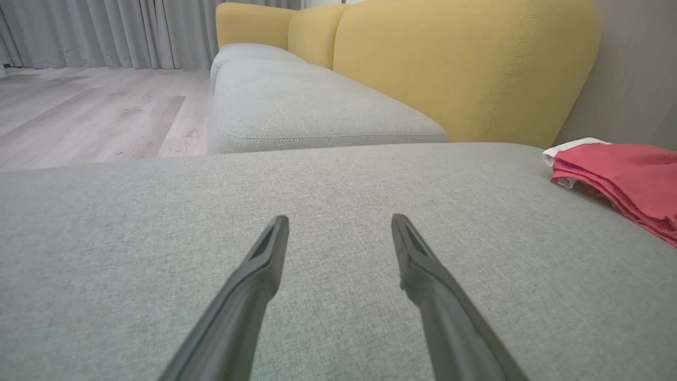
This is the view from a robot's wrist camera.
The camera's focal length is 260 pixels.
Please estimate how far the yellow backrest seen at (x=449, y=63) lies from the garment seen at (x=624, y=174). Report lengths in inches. Around 21.4 inches.
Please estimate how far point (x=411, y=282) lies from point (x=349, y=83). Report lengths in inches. Around 38.1 inches.
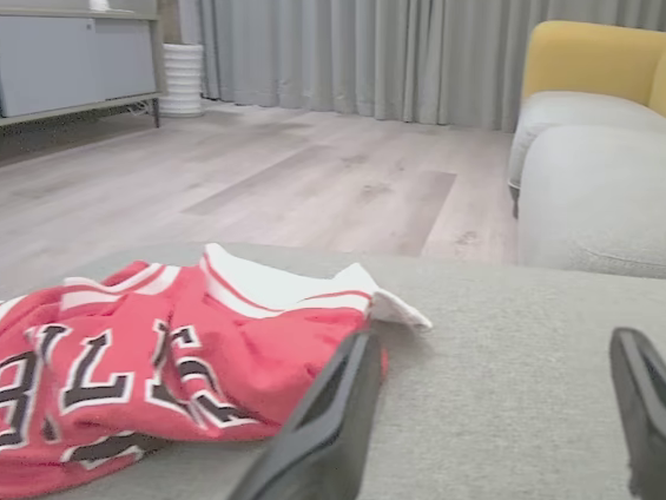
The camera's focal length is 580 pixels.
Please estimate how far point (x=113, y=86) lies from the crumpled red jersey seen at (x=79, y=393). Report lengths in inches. Around 108.3 inches.
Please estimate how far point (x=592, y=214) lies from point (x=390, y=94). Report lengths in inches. Around 126.9 inches.
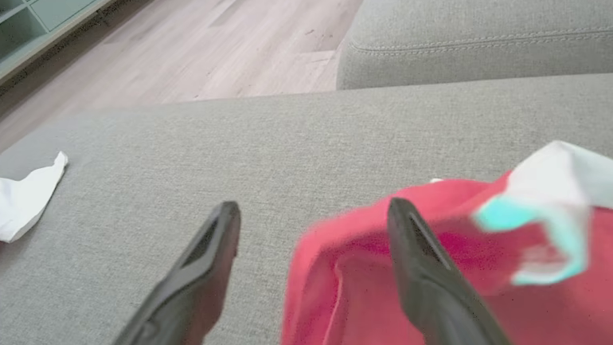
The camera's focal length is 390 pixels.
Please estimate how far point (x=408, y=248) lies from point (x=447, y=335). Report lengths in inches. Around 0.9 inches.
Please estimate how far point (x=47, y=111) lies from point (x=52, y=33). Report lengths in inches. Around 19.4 inches.
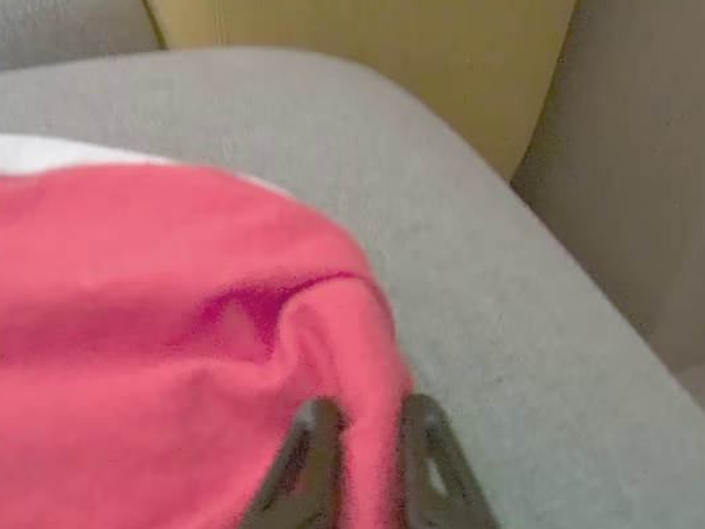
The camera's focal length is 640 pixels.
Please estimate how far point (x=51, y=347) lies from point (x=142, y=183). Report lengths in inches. Around 2.5 inches.
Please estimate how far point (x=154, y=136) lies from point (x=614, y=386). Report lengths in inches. Around 8.4 inches.
